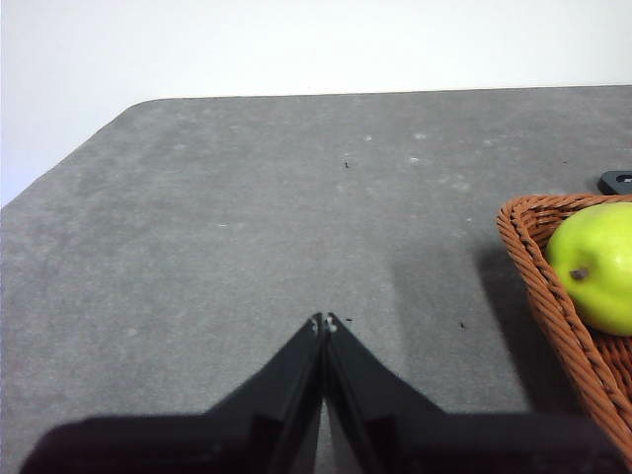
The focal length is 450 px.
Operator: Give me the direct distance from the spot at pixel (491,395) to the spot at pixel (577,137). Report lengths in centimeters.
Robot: Looks like 42.2 centimeters.
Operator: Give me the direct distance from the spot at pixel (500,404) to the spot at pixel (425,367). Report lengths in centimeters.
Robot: Looks like 4.3 centimeters.
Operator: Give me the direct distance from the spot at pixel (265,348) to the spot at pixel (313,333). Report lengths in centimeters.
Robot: Looks like 17.5 centimeters.
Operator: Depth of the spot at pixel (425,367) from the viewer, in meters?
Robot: It's roughly 0.263 meters from the lens.
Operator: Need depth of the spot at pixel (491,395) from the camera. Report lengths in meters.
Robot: It's 0.246 meters away.
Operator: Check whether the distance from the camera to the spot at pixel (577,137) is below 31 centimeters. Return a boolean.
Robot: False
